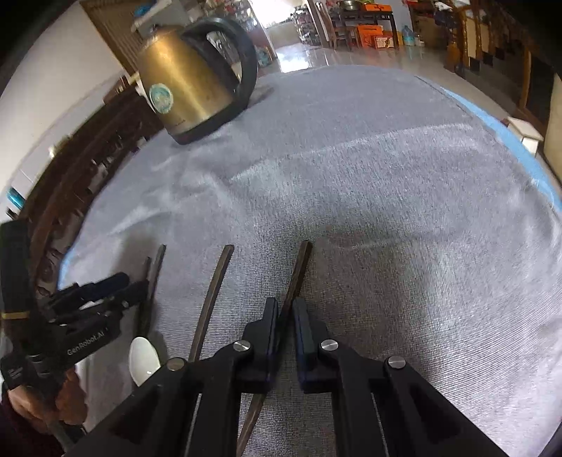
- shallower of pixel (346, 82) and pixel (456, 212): pixel (456, 212)
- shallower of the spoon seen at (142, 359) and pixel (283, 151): the spoon seen at (142, 359)
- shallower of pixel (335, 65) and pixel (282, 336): pixel (282, 336)
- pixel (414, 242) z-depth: 119 mm
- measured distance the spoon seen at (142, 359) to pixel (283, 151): 225 mm
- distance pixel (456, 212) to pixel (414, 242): 45 mm
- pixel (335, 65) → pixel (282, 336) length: 483 mm
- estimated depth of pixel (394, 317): 105 mm
